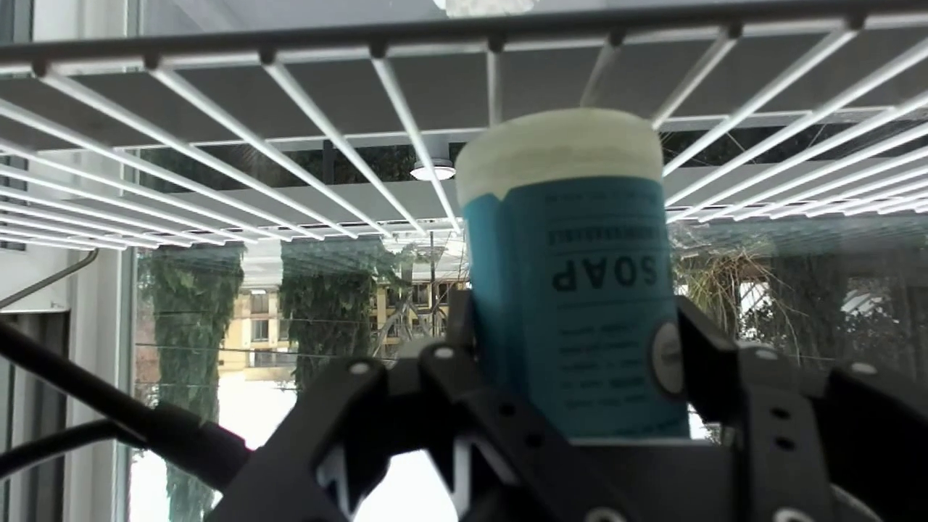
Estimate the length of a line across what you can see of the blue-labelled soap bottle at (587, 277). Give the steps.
Physical size ≈ 5.3 cm
Edge pixels: (473, 289), (670, 269)
Size in the image = sqrt((670 - 473)^2 + (289 - 269)^2) = 198 px
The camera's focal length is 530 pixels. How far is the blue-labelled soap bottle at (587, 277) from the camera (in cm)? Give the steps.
Distance from the camera = focal length * physical size / size in the image = 530 * 5.3 / 198 = 14.2 cm
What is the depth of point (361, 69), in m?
0.129
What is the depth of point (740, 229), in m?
0.458
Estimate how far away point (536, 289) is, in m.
0.134
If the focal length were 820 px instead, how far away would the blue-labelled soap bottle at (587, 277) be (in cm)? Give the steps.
Distance from the camera = focal length * physical size / size in the image = 820 * 5.3 / 198 = 21.9 cm
